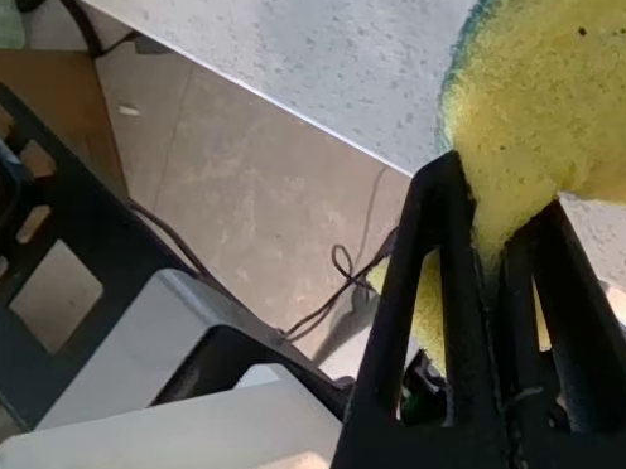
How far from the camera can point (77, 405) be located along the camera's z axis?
20.63 inches

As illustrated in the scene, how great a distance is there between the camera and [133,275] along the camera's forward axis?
526 mm

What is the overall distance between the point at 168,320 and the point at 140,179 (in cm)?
130.5

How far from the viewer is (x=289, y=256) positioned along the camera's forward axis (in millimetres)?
1554

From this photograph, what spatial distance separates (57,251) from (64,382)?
89 millimetres

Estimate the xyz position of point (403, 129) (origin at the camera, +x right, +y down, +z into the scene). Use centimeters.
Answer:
(4.4, -5.1, 39.0)

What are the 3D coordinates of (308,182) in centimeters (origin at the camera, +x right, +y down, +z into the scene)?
(-0.5, -9.7, 151.4)

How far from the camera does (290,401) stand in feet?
1.497

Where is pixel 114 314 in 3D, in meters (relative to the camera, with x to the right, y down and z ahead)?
(-0.123, 0.050, 0.527)

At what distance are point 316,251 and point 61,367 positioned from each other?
3.263 ft

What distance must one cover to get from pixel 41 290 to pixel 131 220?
0.085m

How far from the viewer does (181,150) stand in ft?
5.577

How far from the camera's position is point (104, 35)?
5.839 feet

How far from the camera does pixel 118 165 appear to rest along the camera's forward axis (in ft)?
5.865

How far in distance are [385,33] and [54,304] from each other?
30.0 cm

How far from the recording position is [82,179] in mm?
555

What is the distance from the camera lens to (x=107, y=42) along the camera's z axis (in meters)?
1.782
